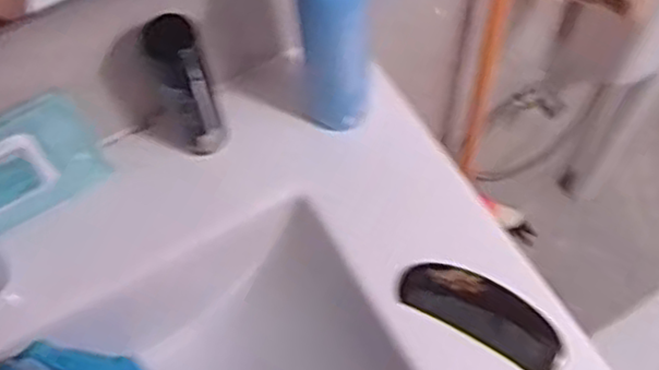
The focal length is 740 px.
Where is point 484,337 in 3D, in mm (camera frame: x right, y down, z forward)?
(123, 120, 589)

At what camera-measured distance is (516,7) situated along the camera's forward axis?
83.7 cm

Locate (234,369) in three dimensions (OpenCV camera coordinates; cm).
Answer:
(-9.2, 17.7, 72.0)

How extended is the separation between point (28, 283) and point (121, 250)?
0.275 ft

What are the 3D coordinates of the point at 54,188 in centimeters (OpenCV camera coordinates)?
(-24.0, 0.2, 64.9)

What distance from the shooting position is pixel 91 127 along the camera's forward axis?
2.103 feet

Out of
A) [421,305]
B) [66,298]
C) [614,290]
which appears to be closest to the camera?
[421,305]

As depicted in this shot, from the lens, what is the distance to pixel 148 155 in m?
0.69

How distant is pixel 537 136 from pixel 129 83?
0.84 m

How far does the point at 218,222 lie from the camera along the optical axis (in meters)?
0.67

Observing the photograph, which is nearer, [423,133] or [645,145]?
[423,133]

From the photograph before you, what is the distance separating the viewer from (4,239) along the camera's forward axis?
65.3 cm

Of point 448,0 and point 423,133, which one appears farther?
point 448,0

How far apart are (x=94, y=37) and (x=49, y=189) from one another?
0.458 feet

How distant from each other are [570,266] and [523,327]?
0.94 m

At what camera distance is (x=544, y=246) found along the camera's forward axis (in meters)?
1.50

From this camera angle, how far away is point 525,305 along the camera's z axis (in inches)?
23.58

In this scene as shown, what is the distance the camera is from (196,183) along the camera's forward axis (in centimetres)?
67.9

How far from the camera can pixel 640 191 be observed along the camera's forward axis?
59.32 inches

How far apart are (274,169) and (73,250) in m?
0.19

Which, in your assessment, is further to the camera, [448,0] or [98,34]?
[448,0]

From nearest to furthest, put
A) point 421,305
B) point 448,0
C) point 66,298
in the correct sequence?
point 421,305
point 66,298
point 448,0

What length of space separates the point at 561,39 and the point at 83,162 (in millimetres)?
657
